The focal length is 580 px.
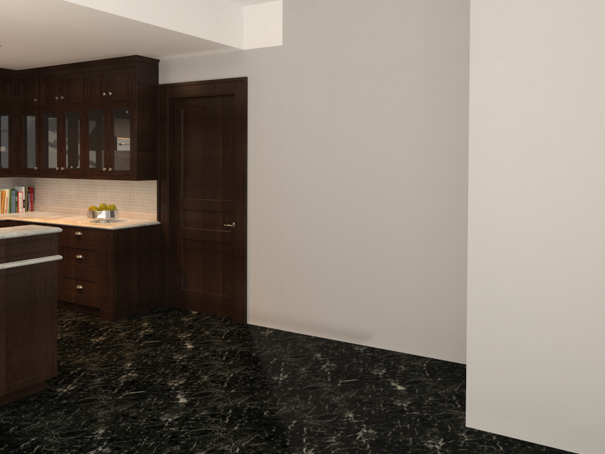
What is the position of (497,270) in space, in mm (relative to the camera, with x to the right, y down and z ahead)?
(1102, 245, 3302)

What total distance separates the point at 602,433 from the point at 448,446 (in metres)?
0.79

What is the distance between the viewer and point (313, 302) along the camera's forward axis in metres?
5.18

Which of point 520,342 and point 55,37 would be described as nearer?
point 520,342

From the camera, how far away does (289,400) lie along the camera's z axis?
12.6 feet

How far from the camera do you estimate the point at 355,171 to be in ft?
15.9

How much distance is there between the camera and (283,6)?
5055mm

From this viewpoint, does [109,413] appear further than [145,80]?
No

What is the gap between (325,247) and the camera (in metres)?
5.07

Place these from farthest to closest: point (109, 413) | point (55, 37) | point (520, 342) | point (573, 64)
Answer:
point (55, 37) > point (109, 413) > point (520, 342) > point (573, 64)

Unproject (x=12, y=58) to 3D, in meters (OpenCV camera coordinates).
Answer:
(-3.01, -1.74, 5.87)

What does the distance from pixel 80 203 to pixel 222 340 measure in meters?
2.80

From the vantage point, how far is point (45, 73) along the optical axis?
6396 mm

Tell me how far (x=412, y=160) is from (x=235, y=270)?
6.75 feet

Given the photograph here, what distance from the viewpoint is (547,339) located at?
3203 millimetres

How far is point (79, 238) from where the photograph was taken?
5.84m

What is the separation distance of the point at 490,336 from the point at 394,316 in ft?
4.81

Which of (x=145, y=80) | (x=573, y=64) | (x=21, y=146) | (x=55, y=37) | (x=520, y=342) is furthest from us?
(x=21, y=146)

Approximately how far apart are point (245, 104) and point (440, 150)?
1.93 m

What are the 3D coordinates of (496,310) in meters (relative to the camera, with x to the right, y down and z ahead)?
(1.10, 0.47, 3.33)

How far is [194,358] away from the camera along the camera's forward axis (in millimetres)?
4627

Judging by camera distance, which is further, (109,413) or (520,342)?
(109,413)

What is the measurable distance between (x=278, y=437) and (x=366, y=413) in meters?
0.61
